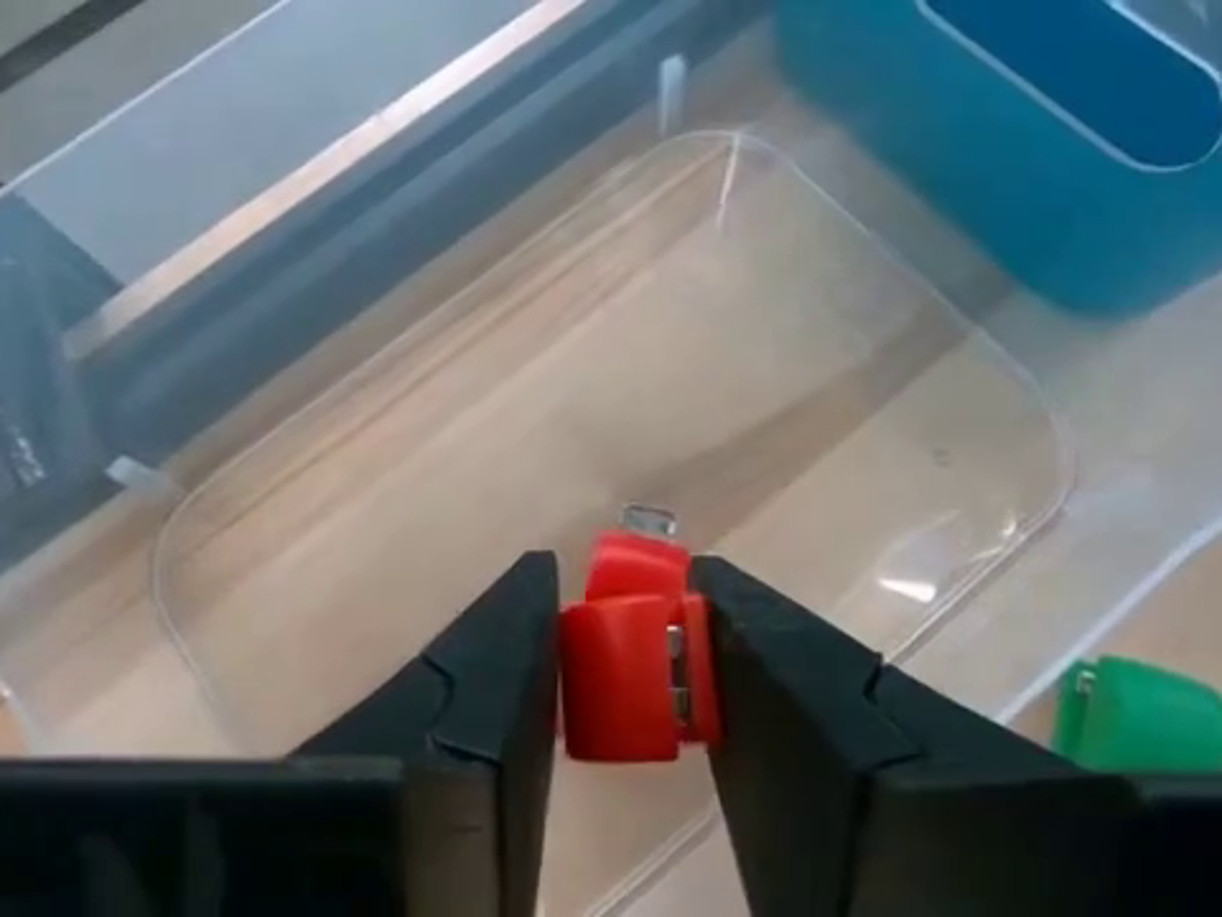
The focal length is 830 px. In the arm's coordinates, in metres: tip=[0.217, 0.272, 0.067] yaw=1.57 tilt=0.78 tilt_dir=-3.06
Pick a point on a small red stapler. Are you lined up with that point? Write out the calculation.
Small red stapler: pixel (627, 673)
Going straight down, the gripper lands at: (627, 609)
Error right in the picture: about -0.001 m
Error up in the picture: about -0.011 m
Picture right, in the arm's axes = (cos(yaw), sin(yaw)) = (cos(1.57), sin(1.57)) = (0.001, 1.000)
Picture up, in the arm's axes = (-sin(yaw), cos(yaw)) = (-1.000, 0.001)
Move = error right * picture right + error up * picture up = -0.001 * (0.001, 1.000) + (-0.011) * (-1.000, 0.001) = (0.011, -0.001) m
Goal = tip + move = (0.217, 0.272) + (0.011, -0.001) = (0.228, 0.271) m
Distance to move = sqrt(0.011^2 + (-0.001)^2) = 0.011 m
Lined up (within 0.02 m)? 0.011 < 0.02, so yes
